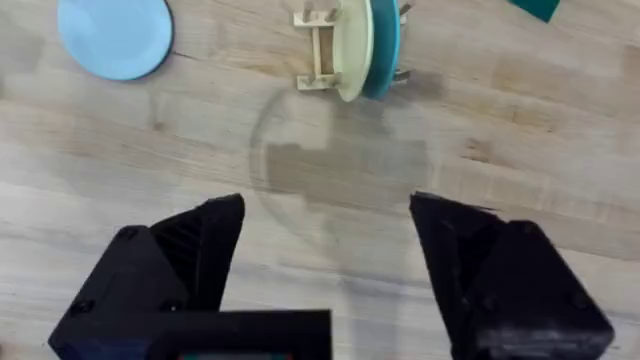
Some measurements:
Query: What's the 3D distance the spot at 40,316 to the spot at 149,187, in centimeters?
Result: about 21.0 centimeters
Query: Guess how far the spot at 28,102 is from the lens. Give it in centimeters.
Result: about 40.0 centimeters
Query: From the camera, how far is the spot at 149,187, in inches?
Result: about 16.9 inches
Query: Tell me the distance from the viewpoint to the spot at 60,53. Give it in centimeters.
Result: about 39.5 centimeters
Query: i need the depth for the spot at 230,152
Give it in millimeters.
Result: about 432 millimeters
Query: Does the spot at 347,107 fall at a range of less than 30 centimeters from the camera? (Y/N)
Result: N
